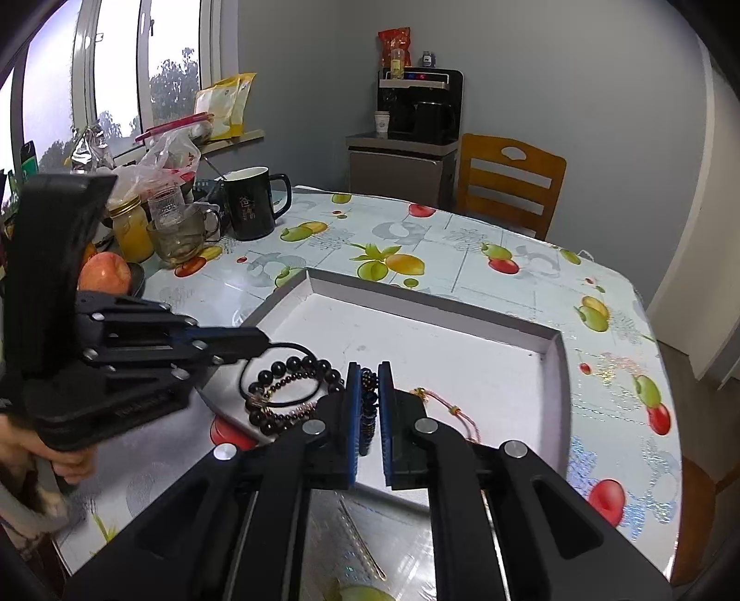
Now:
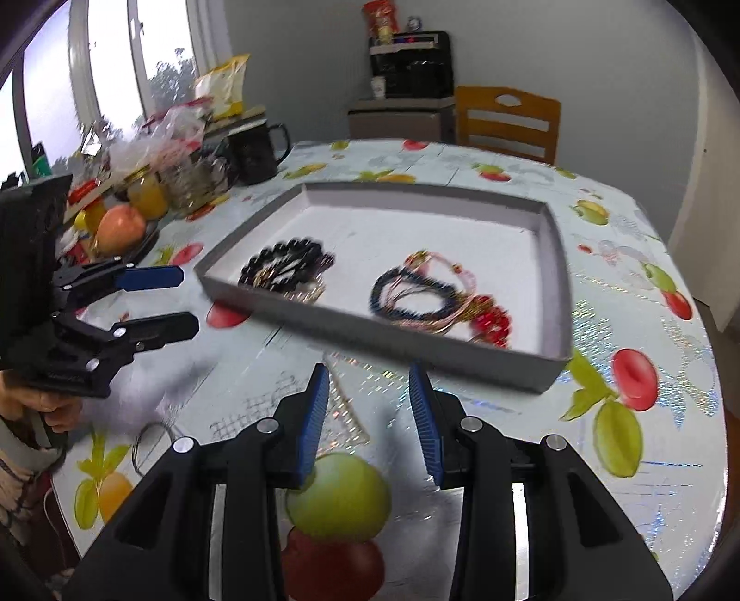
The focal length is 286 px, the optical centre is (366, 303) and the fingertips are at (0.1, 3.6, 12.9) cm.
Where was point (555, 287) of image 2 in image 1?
[556, 433]
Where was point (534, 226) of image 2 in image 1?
[542, 350]
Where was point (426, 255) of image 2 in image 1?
[425, 394]
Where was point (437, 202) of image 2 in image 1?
[448, 316]
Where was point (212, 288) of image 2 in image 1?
[216, 407]
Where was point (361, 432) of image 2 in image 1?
[378, 570]
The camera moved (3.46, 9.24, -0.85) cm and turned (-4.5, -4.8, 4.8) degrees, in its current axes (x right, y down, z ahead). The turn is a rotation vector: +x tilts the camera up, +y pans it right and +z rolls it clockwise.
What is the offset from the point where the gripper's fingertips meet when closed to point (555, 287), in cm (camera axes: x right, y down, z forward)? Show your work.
In image 1: (556, 433)
Lens distortion: too large to triangulate
Depth ≈ 17.5 cm
Right of the camera ≈ 13.8 cm
Down from the camera ≈ -1.1 cm
Offset = (right, down, depth) - fingertips = (13.8, -1.1, 17.5) - (0.1, 3.6, 12.9) = (13.7, -4.7, 4.6) cm
Would closing now pinch that exact spot? no
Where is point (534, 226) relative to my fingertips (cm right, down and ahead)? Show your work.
In image 1: (542, 350)
Lens distortion: too large to triangulate
Depth ≈ 25.2 cm
Right of the camera ≈ 17.5 cm
Down from the camera ≈ -8.0 cm
Offset = (right, down, depth) - fingertips = (17.5, -8.0, 25.2) - (0.1, 3.6, 12.9) = (17.4, -11.6, 12.3) cm
Would closing now pinch that exact spot? no
